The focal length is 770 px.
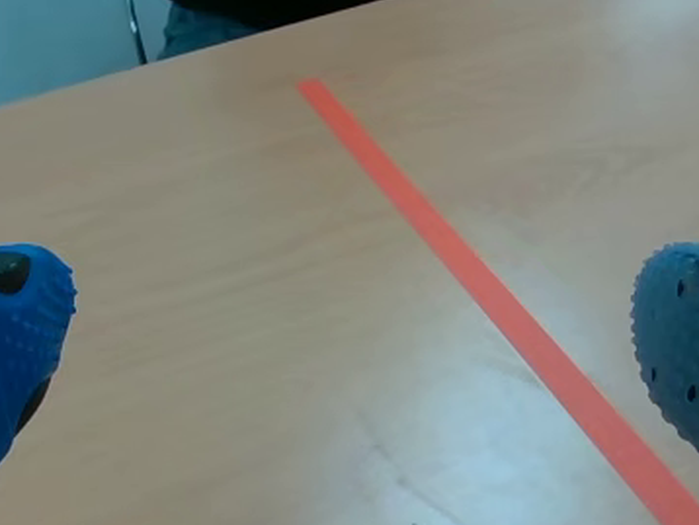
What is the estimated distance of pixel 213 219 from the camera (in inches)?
18.39

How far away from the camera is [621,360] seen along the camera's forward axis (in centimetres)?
38.0

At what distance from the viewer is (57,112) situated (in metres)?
0.564

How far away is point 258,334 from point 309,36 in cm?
32.6

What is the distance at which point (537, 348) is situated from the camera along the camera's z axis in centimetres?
38.7

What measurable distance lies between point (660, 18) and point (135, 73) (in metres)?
0.423

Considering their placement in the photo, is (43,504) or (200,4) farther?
(200,4)

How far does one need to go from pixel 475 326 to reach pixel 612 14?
366mm

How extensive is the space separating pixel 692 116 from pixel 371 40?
0.246 m

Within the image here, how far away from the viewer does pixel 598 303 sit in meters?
0.407

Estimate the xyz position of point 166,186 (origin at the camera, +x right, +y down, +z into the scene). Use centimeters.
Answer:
(-11.9, -5.0, 49.2)

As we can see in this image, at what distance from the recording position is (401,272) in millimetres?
429

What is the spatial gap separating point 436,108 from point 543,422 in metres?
0.264

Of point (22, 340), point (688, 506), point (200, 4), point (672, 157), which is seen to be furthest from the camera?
point (200, 4)

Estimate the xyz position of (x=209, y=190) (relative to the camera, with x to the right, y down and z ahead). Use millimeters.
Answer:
(-90, -47, 488)

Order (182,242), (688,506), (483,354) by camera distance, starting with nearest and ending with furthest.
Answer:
(688,506) → (483,354) → (182,242)

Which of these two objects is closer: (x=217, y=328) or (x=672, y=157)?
(x=217, y=328)

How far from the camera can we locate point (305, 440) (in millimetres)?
353

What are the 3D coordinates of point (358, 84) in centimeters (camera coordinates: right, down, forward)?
(0.6, -13.3, 57.3)

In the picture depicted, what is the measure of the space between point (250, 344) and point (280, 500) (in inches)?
3.53

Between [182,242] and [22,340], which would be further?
[182,242]

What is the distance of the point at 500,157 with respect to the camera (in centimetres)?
50.0

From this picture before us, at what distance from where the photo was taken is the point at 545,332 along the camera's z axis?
394 mm
